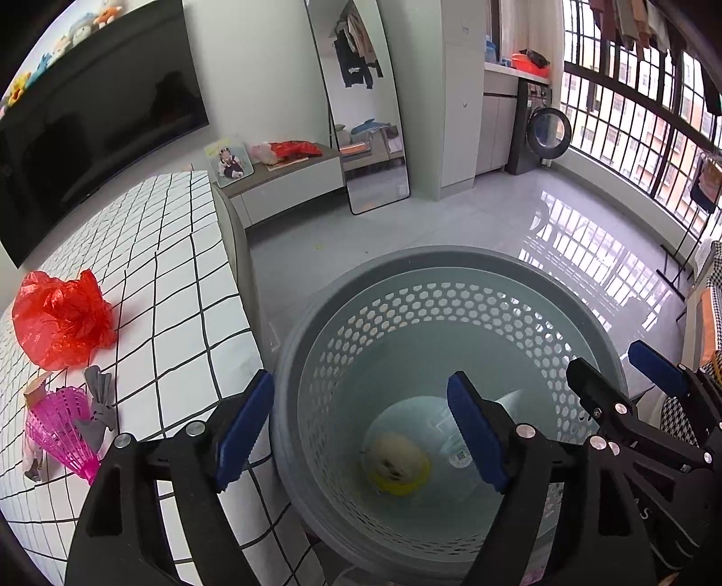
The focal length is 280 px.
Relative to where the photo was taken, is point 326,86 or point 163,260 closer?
point 163,260

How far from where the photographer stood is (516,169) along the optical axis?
177.2 cm

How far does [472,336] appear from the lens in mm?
292

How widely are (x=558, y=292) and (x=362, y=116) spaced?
4.668 ft

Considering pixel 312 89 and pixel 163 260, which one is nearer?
pixel 163 260

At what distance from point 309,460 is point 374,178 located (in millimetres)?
1553

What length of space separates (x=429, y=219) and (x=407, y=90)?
2.529 feet

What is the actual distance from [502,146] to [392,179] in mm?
971

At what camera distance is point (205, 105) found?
900 millimetres

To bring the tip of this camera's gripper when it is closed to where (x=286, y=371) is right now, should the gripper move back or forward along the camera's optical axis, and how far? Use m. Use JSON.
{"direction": "forward", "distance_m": 0.035}

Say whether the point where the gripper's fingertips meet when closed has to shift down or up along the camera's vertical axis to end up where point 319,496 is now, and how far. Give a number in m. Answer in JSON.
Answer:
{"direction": "down", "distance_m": 0.069}

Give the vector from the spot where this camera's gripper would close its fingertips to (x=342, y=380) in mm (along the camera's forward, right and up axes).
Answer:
(127, -18, -41)

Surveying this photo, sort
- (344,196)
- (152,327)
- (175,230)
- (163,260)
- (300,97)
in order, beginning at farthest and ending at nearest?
(344,196) > (300,97) > (175,230) > (163,260) > (152,327)

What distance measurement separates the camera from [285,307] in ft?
3.664

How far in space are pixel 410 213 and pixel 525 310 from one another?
1368 mm

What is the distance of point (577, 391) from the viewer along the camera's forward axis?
109 mm

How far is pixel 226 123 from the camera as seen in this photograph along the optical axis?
102.7cm

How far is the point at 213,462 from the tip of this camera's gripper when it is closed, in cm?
8.2

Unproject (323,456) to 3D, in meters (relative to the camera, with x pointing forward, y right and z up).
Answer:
(0.181, -0.028, -0.115)

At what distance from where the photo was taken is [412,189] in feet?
5.448

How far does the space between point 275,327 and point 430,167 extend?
1231 millimetres

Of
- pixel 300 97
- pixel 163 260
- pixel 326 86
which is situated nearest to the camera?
pixel 163 260

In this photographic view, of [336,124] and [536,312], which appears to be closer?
[536,312]

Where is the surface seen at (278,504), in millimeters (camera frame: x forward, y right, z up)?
(117, -46, -111)

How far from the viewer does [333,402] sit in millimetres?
241

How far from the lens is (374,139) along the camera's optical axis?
134.1 cm

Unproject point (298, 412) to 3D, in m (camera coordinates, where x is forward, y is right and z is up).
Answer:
(0.161, -0.040, -0.070)
